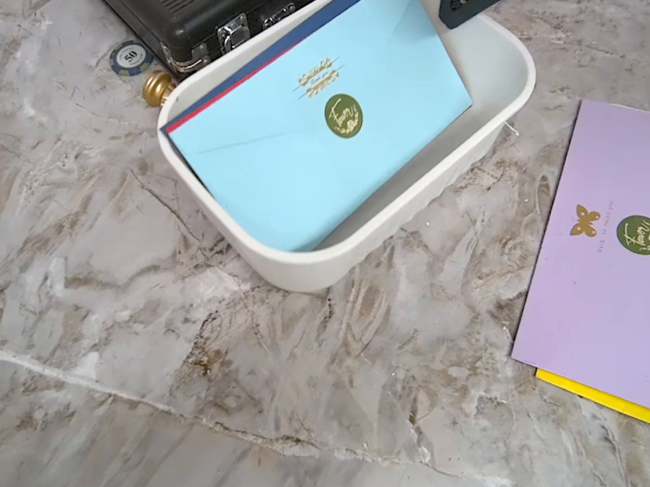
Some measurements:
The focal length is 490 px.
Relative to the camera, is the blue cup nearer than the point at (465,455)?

The camera can't see the blue cup from here.

Please compute the straight-line distance between the point at (128,188) and the lilac envelope @ (634,276).

About 37.0 centimetres

Give me the depth of the box @ (313,270).

About 30.4 centimetres

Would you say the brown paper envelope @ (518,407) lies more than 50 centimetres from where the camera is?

I can't see the brown paper envelope here.

Give the pixel coordinates of the table.

(107,414)

Calculate the distance from the blue envelope @ (320,147) to the point at (513,64).

About 15.0 centimetres

